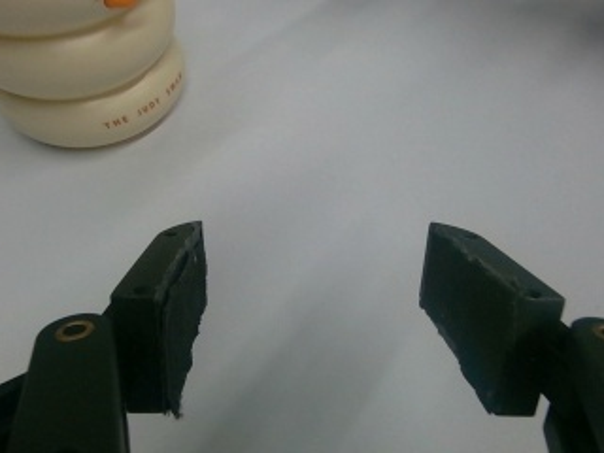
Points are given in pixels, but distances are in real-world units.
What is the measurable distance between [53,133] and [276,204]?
0.383 ft

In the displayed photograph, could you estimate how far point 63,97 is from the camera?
181 millimetres

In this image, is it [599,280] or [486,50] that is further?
[486,50]

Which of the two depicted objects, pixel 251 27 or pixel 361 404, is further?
pixel 251 27

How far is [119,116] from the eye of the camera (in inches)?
7.82

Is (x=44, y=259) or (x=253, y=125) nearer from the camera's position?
(x=44, y=259)

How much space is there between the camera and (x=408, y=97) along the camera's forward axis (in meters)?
0.26

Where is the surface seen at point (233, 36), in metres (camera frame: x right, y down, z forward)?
(-0.047, -0.129, 0.276)

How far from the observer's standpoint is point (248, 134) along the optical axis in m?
0.23

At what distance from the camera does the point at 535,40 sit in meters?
0.30

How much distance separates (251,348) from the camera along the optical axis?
0.17 metres

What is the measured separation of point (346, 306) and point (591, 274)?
12.1 centimetres

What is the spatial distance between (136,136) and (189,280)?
0.16m

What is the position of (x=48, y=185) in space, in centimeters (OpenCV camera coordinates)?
(-13.0, -2.1, 20.1)

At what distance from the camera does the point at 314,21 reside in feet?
0.96

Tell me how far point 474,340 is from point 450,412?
9.7cm

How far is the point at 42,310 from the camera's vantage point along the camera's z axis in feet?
0.55

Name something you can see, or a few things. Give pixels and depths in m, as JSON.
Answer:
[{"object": "holder", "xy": [70, 85], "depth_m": 0.176}]
